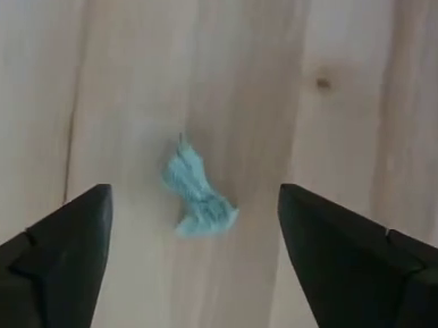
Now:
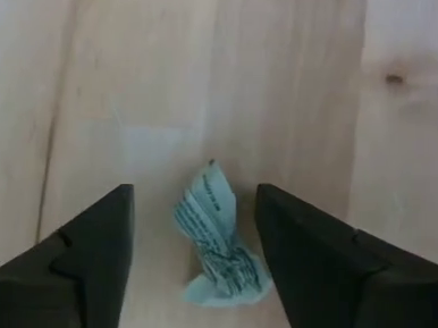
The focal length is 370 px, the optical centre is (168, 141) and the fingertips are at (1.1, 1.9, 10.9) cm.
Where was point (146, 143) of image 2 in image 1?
[142, 130]
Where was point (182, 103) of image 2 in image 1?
[168, 101]
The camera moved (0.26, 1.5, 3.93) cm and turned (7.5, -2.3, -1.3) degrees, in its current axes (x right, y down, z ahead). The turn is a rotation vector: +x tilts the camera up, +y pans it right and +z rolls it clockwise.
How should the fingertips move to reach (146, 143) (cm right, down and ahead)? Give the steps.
Same point in image 1: (142, 130)
Lens distortion: small
With the camera's turn undone = (142, 130) rotated by (-7.5, 2.3, 1.3) degrees = (157, 178)
Disparity in y = 178 - 143 = 35 px
Pixels from centre = 178 - 141 = 37 px
Depth = (focal length · move down - pixels from centre · move ahead) / disparity = (370 · 1.5 - 37 · 3.93) / 35 = (555 - 145.41) / 35 = 409.59 / 35 = 11.7 cm
Right of the camera = (x - centre x) · depth / focal length = (146 - 168) · 11.7 / 370 = -0.7 cm
Down from the camera = (y - centre y) · depth / focal length = (143 - 141) · 11.7 / 370 = 0.1 cm
From the fingertips = (right, down, depth) - fingertips = (-0.7, 0.1, 11.7) - (1.1, 1.9, 10.9) = (-1.8, -1.8, 0.8) cm
Between the fingers? maybe
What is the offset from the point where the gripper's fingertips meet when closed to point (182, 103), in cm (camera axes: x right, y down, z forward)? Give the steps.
Same point in image 1: (168, 101)
Lens distortion: small
With the camera's turn undone = (168, 101) rotated by (-7.5, 2.3, 1.3) degrees = (183, 150)
Disparity in y = 150 - 103 = 47 px
Pixels from centre = 150 - 141 = 9 px
Depth = (focal length · move down - pixels from centre · move ahead) / disparity = (370 · 1.5 - 9 · 3.93) / 47 = (555 - 35.37) / 47 = 519.63 / 47 = 11.1 cm
Right of the camera = (x - centre x) · depth / focal length = (182 - 168) · 11.1 / 370 = 0.4 cm
Down from the camera = (y - centre y) · depth / focal length = (103 - 141) · 11.1 / 370 = -1.1 cm
From the fingertips = (right, down, depth) - fingertips = (0.4, -1.1, 11.1) - (1.1, 1.9, 10.9) = (-0.7, -3.0, 0.2) cm
Between the fingers? no
